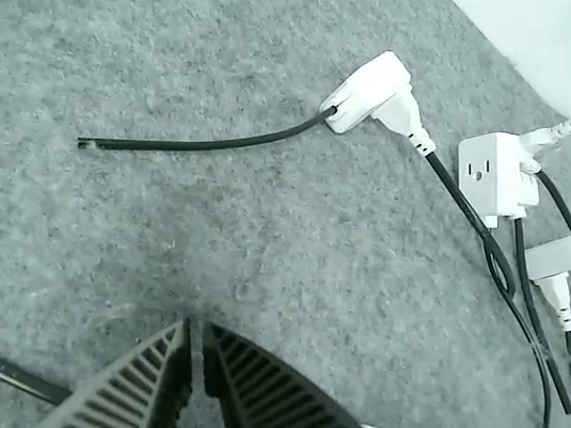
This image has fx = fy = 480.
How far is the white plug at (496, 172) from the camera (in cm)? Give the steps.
True size: about 5.0 cm
Edges: (487, 135), (508, 216)
Size in the image = sqrt((508 - 487)^2 + (216 - 135)^2) = 84 px
Depth = focal length * true size / size in the image = 480 * 5.0 / 84 = 28.6 cm
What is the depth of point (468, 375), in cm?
26.2
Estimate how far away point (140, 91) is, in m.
0.197
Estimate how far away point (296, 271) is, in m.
0.216
